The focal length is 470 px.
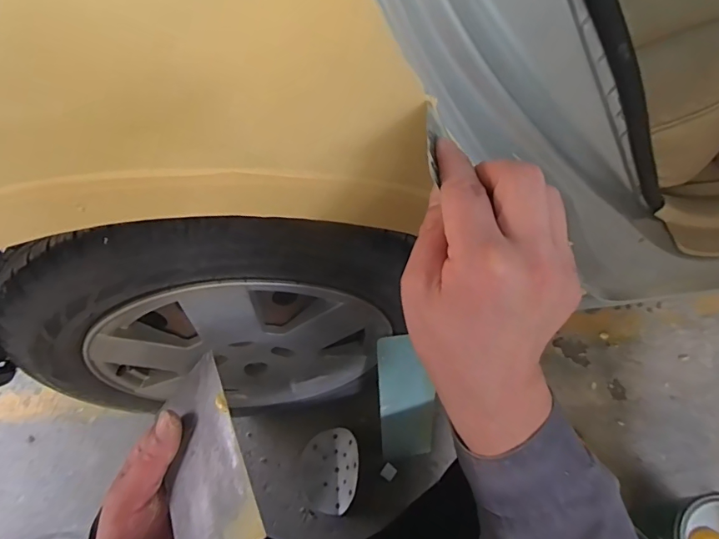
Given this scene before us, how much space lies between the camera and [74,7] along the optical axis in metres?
0.223

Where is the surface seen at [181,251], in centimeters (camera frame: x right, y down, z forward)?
(-16.9, -1.7, 44.4)

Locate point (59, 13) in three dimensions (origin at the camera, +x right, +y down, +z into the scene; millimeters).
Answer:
(-143, -122, 224)

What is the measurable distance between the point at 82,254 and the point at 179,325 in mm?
191

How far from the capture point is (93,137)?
278mm

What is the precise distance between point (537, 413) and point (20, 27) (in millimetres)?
331

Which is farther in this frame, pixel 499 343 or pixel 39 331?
pixel 39 331

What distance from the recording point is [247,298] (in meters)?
0.535

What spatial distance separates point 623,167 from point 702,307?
695mm

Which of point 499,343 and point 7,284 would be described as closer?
point 499,343

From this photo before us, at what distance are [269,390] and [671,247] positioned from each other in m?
0.661

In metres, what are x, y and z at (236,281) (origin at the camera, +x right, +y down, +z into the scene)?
(-0.130, 0.013, 0.497)

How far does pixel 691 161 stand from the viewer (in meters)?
0.626

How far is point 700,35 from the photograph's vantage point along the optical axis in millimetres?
634

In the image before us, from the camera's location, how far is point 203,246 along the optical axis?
44.4 cm

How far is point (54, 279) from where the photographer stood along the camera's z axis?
18.11 inches

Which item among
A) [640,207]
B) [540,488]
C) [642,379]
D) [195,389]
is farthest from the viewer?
[642,379]

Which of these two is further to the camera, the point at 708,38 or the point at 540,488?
the point at 708,38

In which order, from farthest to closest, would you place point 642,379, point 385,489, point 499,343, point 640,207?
1. point 642,379
2. point 385,489
3. point 640,207
4. point 499,343

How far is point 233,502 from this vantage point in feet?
0.867

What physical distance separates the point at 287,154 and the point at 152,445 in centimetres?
21.1

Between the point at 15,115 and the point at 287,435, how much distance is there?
801 millimetres

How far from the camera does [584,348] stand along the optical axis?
1.005 meters
